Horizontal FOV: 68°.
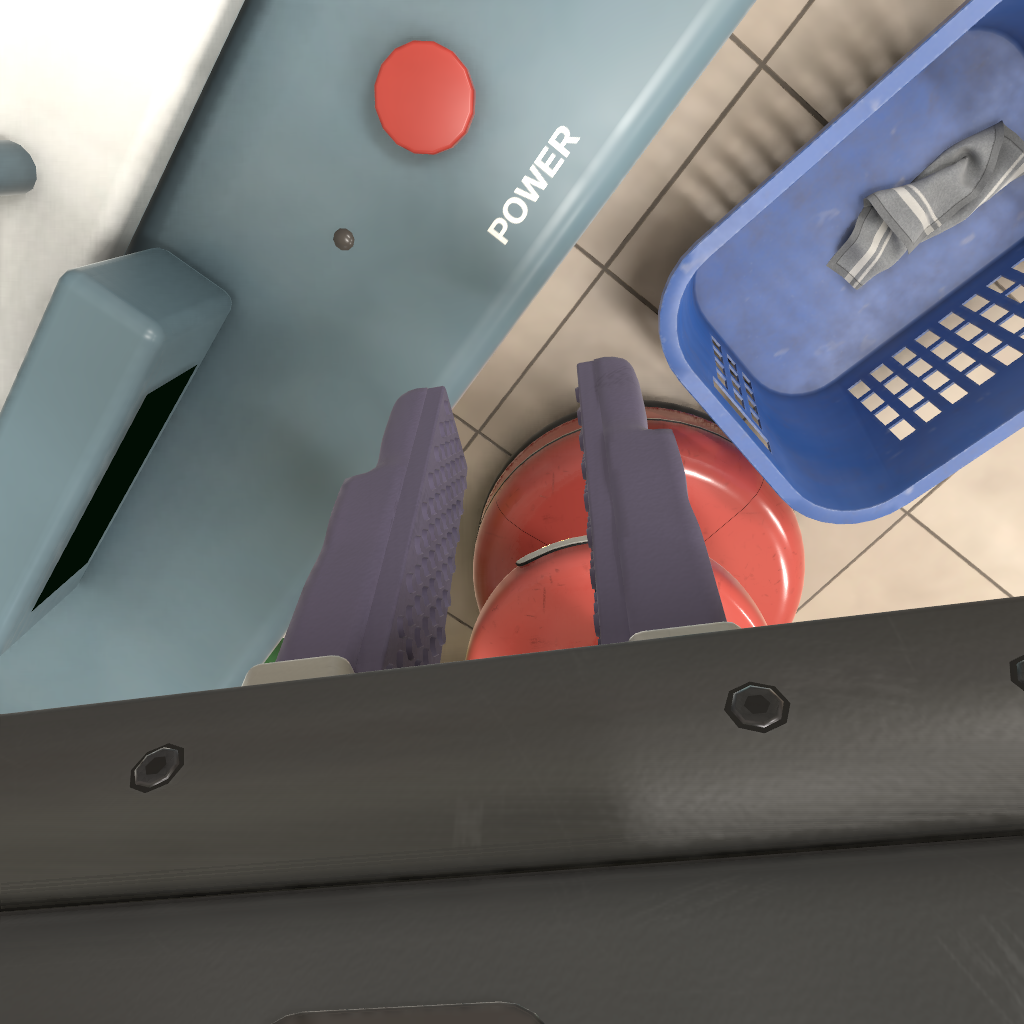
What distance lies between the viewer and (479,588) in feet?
3.61

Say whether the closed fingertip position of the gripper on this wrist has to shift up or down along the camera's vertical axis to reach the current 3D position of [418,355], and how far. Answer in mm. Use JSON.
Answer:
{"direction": "up", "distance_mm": 25}

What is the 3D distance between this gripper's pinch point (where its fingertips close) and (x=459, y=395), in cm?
7.4

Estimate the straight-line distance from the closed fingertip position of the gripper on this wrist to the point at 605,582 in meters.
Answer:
0.07

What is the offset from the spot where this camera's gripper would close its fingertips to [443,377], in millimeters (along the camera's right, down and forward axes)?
(-21, -19, 63)

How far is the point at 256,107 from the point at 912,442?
89.6cm

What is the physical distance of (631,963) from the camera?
0.04 m

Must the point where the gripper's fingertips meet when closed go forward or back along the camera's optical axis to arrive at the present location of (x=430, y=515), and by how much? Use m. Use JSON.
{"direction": "back", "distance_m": 0.033}

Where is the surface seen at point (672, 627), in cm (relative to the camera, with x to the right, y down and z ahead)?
(1.8, 1.3, 8.4)

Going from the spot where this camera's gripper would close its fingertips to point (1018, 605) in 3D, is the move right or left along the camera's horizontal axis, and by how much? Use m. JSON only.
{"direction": "right", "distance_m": 0.039}

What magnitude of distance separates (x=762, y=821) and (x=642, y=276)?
1.06 m

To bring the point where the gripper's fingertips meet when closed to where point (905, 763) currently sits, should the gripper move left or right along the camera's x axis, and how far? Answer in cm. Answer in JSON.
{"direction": "right", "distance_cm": 2.6}

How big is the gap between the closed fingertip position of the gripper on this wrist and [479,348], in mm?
67

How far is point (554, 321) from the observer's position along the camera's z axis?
1.08m

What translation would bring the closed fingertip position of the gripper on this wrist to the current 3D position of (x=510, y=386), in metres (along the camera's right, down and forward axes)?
(-0.004, -0.167, 0.971)

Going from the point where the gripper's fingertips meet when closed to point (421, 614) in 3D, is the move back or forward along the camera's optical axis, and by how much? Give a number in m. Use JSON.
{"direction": "back", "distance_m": 0.045}

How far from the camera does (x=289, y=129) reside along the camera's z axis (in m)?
0.19

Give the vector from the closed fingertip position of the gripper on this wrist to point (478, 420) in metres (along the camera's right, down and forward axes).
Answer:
(-0.052, -0.120, 0.997)

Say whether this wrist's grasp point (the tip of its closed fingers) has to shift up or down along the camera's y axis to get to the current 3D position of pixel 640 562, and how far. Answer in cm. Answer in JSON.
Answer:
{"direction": "down", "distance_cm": 2.5}
